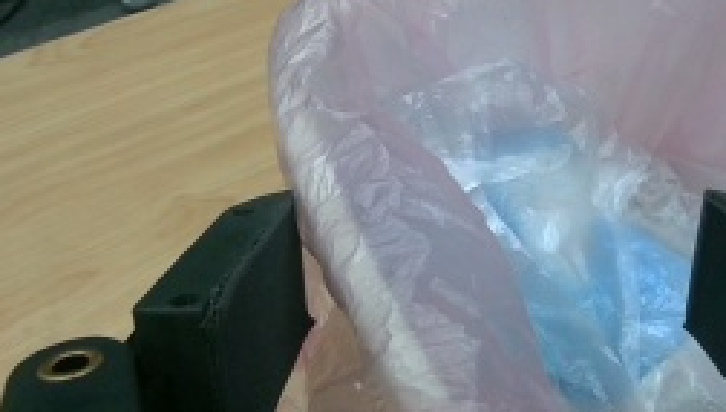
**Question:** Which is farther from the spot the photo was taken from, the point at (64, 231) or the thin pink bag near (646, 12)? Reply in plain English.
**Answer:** Of the point at (64, 231) and the thin pink bag near (646, 12), the one with the larger depth is the point at (64, 231).

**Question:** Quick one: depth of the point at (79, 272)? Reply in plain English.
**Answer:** From the viewpoint of this photo, the point at (79, 272) is 29.0 centimeters away.

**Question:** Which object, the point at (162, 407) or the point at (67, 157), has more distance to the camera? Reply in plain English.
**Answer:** Of the pair the point at (162, 407) and the point at (67, 157), the one farther out is the point at (67, 157).

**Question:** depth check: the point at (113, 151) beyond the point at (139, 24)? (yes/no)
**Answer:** No

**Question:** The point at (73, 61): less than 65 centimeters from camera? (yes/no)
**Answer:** Yes

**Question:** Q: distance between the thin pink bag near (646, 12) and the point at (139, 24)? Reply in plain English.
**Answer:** The actual distance between the thin pink bag near (646, 12) and the point at (139, 24) is close to 31.9 centimeters.

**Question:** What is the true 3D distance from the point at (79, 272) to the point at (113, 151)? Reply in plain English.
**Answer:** The estimated distance from the point at (113, 151) to the point at (79, 272) is 7.6 centimeters.

